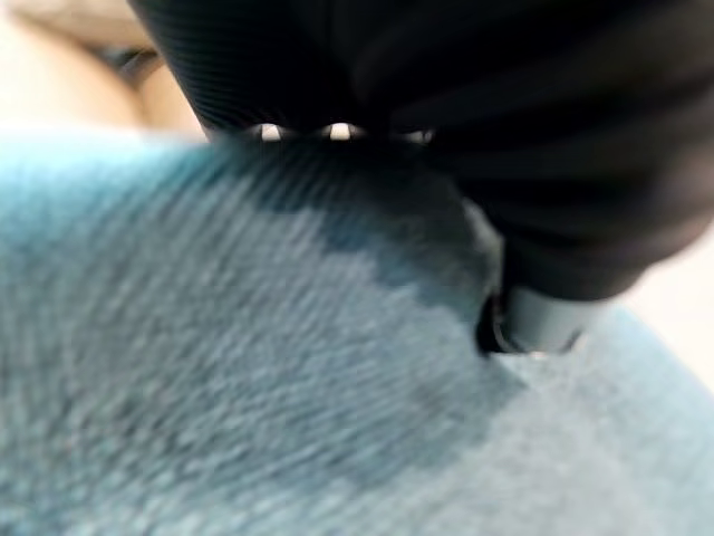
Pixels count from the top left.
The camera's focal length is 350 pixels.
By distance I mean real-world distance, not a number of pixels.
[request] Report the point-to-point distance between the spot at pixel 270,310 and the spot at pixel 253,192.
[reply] 2.6 cm
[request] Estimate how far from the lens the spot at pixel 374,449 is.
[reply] 7.6 cm
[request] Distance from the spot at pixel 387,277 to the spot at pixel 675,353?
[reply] 11.9 cm
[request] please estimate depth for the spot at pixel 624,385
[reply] 11.4 cm
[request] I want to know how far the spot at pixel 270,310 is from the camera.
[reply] 7.3 cm
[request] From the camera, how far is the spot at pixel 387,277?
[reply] 8.5 cm
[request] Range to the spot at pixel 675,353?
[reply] 12.7 cm
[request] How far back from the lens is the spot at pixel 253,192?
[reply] 7.5 cm
